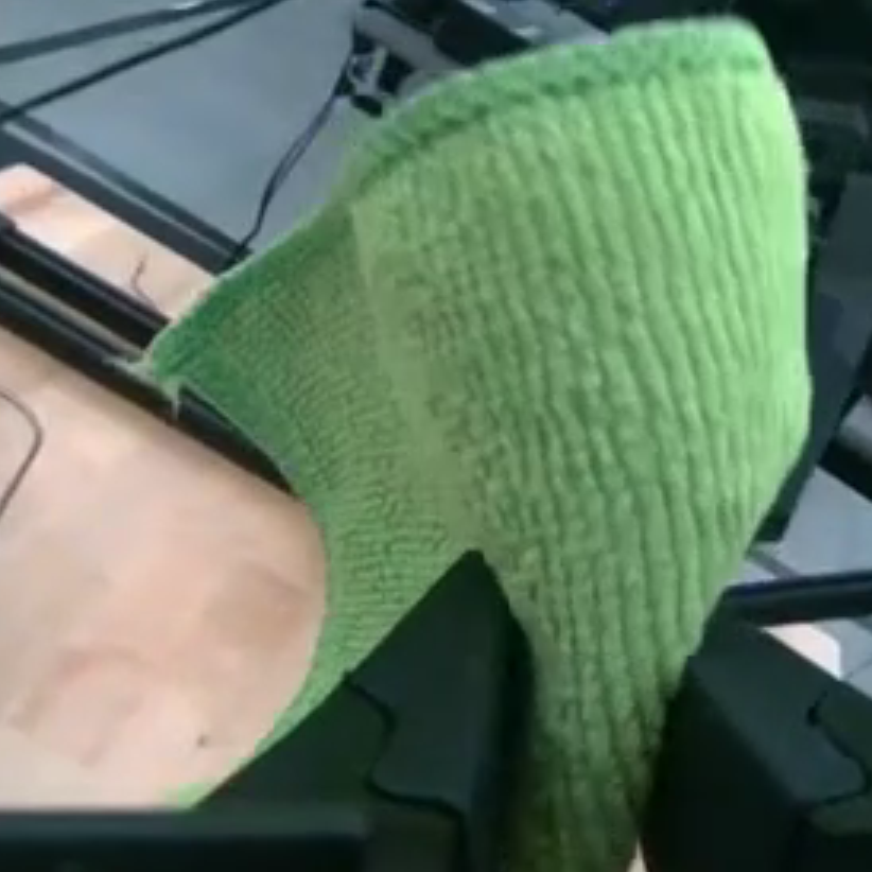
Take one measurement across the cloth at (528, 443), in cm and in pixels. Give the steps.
Real size ≈ 6.7 cm
Edges: (426, 90), (639, 827)
Size in the image = √((639 − 426)² + (827 − 90)²) = 767 px
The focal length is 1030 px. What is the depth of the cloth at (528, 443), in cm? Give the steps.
Distance = focal length × real size ÷ size in the image = 1030 × 6.7 ÷ 767 = 9.0 cm
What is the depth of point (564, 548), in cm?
8.8
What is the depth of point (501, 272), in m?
0.089
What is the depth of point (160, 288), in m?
0.768
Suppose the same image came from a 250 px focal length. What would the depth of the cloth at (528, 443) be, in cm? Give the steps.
Distance = focal length × real size ÷ size in the image = 250 × 6.7 ÷ 767 = 2.2 cm
